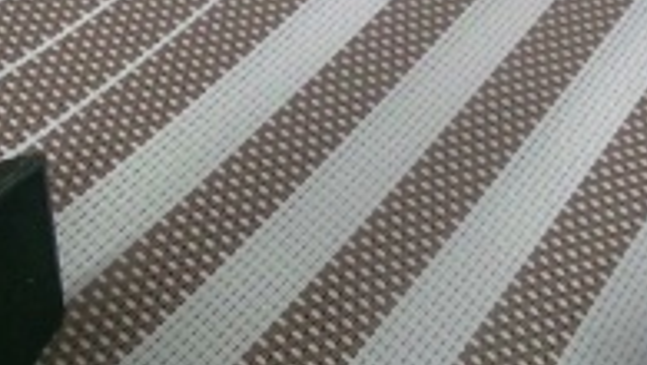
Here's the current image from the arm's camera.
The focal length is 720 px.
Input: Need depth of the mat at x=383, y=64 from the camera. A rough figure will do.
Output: 127 millimeters
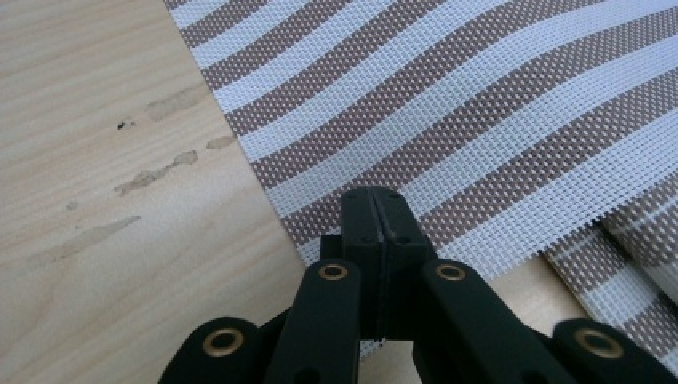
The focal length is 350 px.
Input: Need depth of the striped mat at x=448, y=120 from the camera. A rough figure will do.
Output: 102 millimeters
